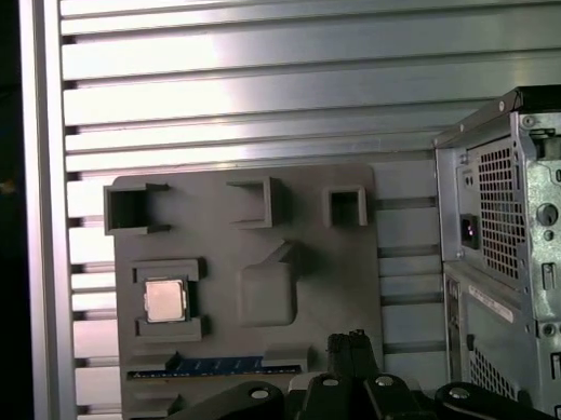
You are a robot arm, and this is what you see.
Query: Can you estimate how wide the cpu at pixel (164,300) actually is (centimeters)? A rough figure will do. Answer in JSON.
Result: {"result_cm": 3}
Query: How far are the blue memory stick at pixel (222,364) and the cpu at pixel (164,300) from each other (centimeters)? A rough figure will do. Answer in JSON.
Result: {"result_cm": 7}
